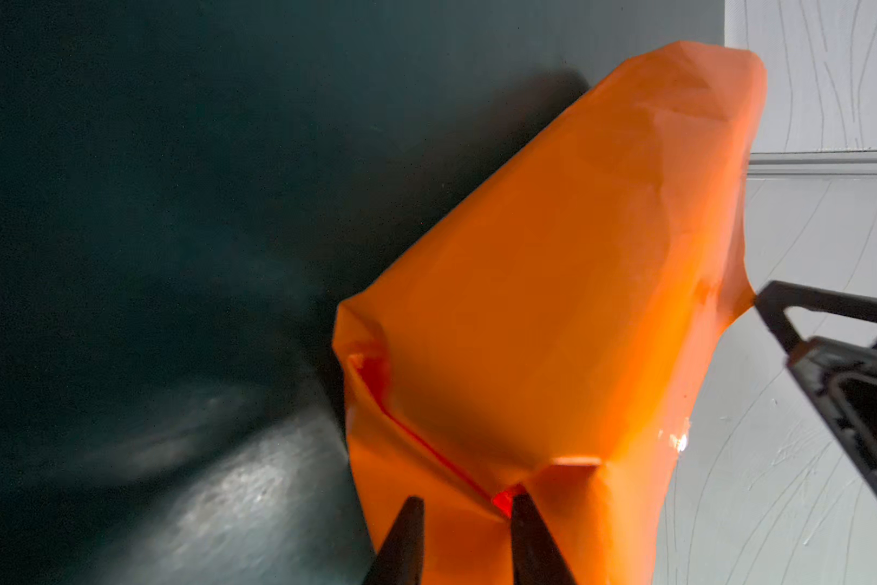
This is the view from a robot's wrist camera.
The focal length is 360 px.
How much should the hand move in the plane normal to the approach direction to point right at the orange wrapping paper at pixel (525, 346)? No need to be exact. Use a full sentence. It's 1 centimetre right and 4 centimetres up in the gripper's frame.
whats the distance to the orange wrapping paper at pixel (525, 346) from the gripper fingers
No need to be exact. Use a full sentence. From the fingertips, the distance to the orange wrapping paper comes to 5 centimetres.
